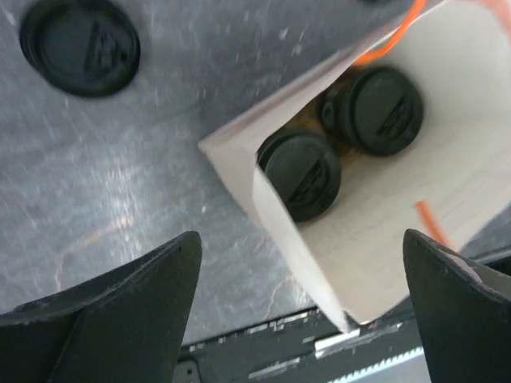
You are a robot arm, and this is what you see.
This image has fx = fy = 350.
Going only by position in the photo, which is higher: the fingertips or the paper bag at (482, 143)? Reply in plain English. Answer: The paper bag at (482, 143) is higher in the photo.
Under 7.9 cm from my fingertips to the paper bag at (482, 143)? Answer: no
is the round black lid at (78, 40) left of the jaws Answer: yes
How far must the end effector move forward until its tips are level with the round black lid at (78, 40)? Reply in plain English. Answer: For the fingertips to be even with the round black lid at (78, 40), the arm must advance 23.2 cm.
